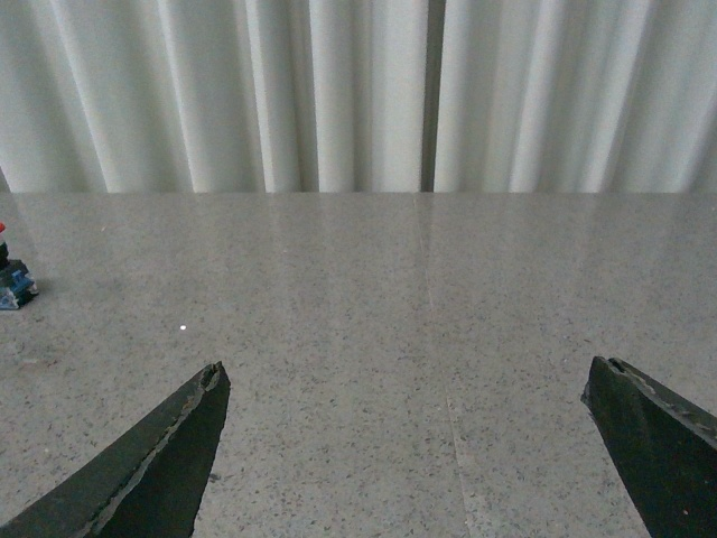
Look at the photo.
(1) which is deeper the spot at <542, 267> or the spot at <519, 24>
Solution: the spot at <519, 24>
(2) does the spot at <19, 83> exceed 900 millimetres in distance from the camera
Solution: nope
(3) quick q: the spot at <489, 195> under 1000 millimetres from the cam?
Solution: yep
